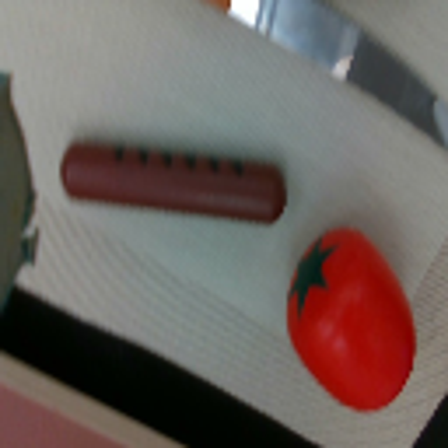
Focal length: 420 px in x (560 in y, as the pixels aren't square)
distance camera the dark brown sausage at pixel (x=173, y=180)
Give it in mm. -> Approx. 190 millimeters
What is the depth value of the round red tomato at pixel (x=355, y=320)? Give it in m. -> Approx. 0.176 meters
